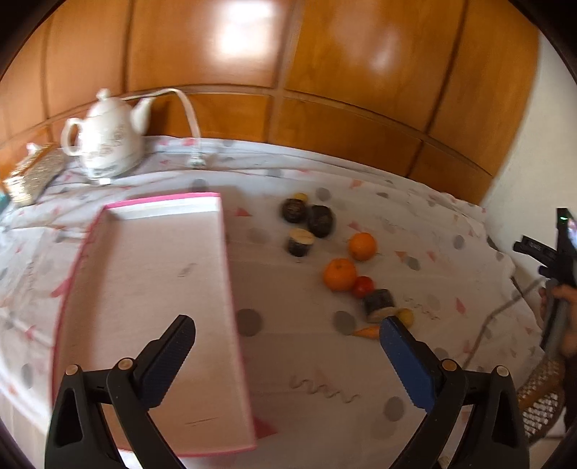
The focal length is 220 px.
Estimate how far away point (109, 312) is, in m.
0.174
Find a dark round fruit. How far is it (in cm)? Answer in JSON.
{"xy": [321, 219], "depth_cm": 31.9}
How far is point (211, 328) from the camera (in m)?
0.195
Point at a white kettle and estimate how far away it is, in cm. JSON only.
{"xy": [111, 139], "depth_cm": 28.0}
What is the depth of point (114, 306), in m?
0.181
